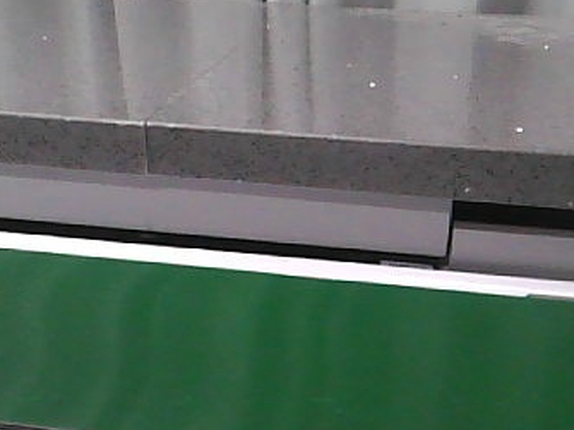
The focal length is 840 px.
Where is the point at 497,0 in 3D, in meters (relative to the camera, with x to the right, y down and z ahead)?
(0.295, -0.298, 1.212)

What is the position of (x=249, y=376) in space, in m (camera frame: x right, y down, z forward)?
(-0.016, 0.068, 0.354)

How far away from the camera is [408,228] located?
0.62m

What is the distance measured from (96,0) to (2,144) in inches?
23.30

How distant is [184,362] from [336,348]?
0.07 metres

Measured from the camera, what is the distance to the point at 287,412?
12.99 inches

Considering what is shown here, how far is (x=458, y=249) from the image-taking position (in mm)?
621

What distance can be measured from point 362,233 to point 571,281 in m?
0.15

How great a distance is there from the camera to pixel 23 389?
0.34m

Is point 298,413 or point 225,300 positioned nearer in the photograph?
point 298,413

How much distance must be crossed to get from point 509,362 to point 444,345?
0.03 m

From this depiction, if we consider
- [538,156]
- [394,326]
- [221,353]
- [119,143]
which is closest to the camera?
[221,353]

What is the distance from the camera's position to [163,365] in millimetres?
359

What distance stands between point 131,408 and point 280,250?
0.32 m

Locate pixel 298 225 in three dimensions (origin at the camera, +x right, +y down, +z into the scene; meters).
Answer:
(0.009, 0.008, 0.630)

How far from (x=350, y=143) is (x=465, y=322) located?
21.7cm

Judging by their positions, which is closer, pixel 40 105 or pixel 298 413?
pixel 298 413

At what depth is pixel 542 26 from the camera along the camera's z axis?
106.7cm

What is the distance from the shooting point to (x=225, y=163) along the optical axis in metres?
0.61

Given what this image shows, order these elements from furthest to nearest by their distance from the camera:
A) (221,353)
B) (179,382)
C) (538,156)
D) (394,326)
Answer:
(538,156), (394,326), (221,353), (179,382)

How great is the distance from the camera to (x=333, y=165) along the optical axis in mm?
596

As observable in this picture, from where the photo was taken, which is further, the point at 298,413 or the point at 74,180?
the point at 74,180

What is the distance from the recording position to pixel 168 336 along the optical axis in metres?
0.38
